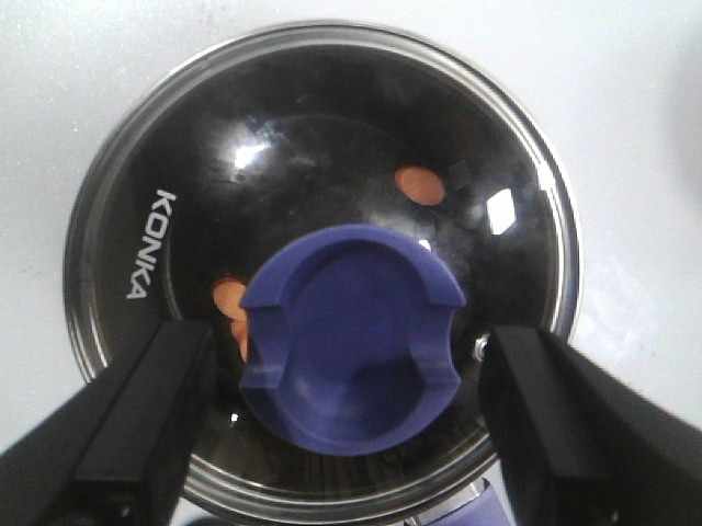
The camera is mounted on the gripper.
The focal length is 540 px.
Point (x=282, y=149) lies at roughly 24.4 centimetres from the camera.
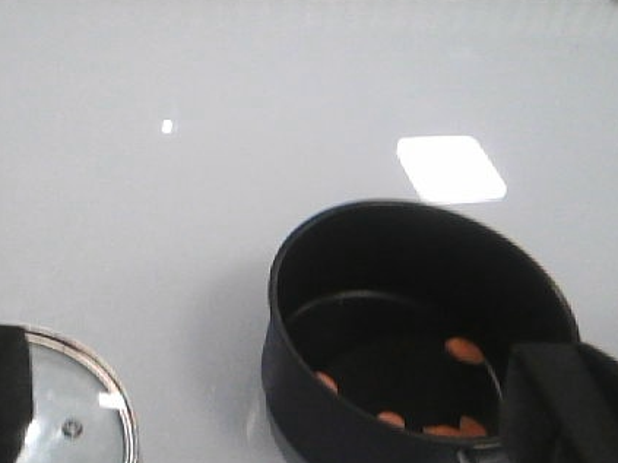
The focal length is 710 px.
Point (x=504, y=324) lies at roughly 45.1 centimetres from the camera.
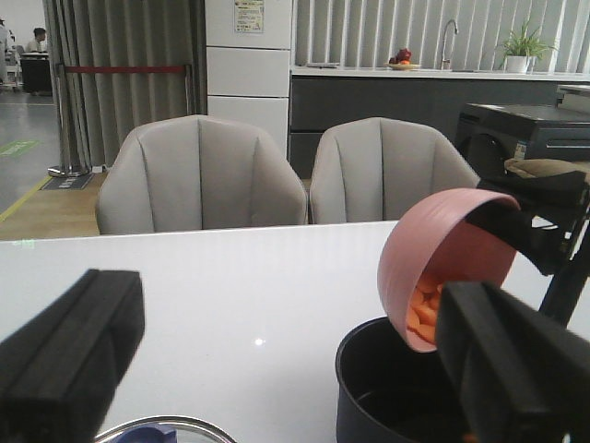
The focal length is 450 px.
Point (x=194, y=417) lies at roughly 44.8 centimetres from the camera.
